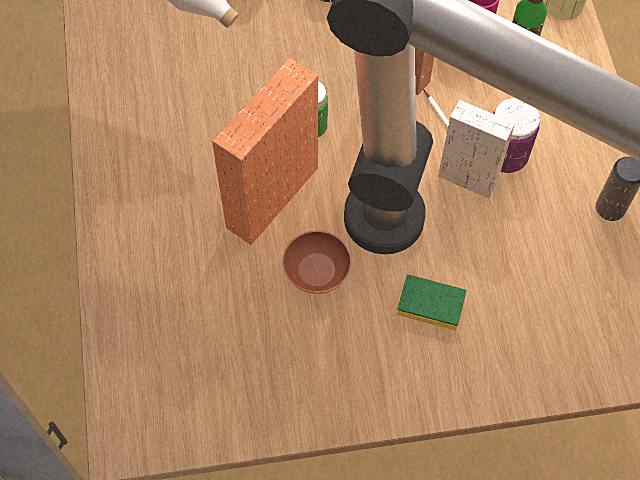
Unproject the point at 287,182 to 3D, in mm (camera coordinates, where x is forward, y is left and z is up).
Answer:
(1788, 55, 97)

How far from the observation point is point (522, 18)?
189.5 cm

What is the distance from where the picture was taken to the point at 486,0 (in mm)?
2027

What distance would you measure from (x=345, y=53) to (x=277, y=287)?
0.495 metres

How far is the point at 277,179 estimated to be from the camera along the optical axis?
1739mm

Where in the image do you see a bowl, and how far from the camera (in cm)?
(317, 261), 179.6 cm

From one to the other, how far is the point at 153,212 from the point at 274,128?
346 millimetres

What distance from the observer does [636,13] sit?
3.126 m

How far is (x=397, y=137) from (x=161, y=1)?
72.9cm

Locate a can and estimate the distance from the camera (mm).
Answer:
[619, 189], 1743 mm

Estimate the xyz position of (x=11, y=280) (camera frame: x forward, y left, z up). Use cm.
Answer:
(272.8, 79.0, -10.4)

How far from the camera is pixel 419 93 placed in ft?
6.410

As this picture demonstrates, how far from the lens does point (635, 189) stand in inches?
68.50

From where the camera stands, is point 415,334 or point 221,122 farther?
point 221,122

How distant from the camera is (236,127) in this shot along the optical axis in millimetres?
1588

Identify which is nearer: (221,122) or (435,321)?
(435,321)

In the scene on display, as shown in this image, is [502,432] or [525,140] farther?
[502,432]

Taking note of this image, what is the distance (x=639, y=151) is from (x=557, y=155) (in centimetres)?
58.9

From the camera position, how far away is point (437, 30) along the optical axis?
129.2 centimetres
